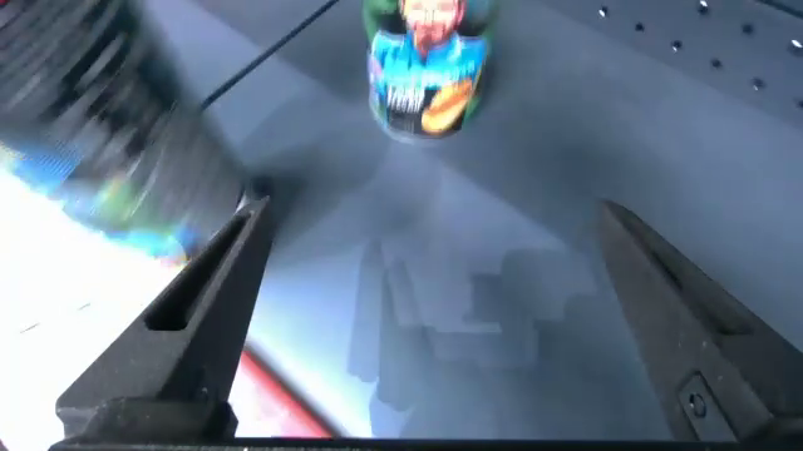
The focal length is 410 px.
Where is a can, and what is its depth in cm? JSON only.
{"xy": [428, 33], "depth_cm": 17.6}
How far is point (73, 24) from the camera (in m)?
0.09
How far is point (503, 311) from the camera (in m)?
0.20
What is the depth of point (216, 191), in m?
0.16
